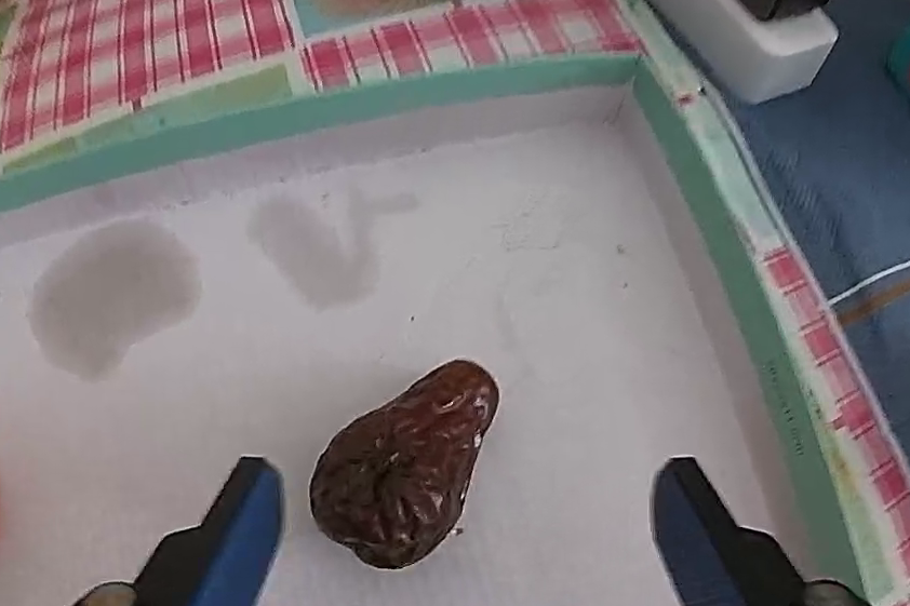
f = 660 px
Estimate the dark red-brown wrinkled fruit's real width, not how big it looks in the image. A rough figure will do.
30 mm

Report the depth value at the dark red-brown wrinkled fruit. A rough figure will do.
137 mm

